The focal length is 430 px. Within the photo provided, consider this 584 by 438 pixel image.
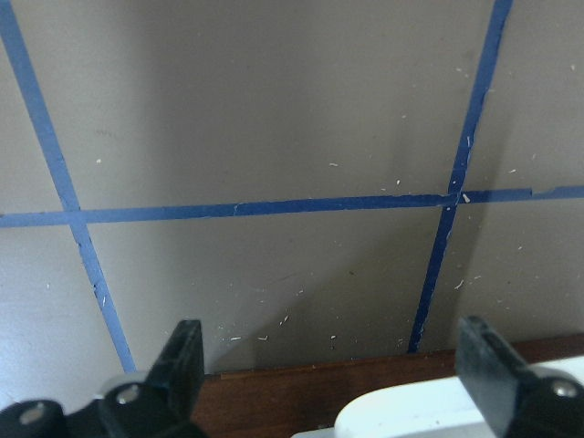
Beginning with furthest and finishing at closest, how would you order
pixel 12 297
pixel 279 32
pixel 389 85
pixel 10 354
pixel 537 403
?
pixel 10 354
pixel 12 297
pixel 389 85
pixel 279 32
pixel 537 403

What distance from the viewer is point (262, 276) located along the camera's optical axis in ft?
0.995

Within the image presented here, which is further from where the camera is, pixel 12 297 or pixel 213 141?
pixel 12 297

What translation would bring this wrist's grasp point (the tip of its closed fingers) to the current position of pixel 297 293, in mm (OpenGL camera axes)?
(-13, -17, -158)

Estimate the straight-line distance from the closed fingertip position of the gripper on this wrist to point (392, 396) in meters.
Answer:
0.064

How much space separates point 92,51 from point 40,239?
0.421 feet

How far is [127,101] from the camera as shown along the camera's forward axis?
0.224 m

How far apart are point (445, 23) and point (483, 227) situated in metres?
0.143

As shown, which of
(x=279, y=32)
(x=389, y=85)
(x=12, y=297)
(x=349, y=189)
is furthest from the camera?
(x=12, y=297)

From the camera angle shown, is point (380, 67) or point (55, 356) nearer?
point (380, 67)

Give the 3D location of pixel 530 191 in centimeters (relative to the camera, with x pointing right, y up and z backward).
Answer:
(15.4, 1.8, -28.2)

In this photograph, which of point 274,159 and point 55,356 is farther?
point 55,356

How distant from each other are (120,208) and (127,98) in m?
0.071

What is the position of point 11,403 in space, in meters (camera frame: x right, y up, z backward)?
(-0.245, -0.158, -0.361)

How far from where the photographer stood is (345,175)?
0.860 ft

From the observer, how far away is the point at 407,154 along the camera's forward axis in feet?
0.845

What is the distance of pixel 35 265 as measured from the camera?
0.916 feet

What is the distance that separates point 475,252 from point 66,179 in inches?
10.81

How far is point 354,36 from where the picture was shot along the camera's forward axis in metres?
0.215

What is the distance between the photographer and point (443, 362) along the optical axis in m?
0.362

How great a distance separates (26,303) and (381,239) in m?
0.252

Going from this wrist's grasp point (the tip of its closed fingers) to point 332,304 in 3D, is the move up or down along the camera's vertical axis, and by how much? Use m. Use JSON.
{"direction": "down", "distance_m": 0.027}

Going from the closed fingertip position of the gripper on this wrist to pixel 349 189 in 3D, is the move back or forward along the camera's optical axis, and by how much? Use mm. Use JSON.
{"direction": "forward", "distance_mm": 109}

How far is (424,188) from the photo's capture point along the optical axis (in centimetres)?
27.3

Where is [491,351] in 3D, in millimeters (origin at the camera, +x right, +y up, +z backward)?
(52, -36, -116)

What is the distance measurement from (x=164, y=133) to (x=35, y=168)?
0.078 meters

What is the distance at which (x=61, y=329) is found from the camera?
0.316 meters
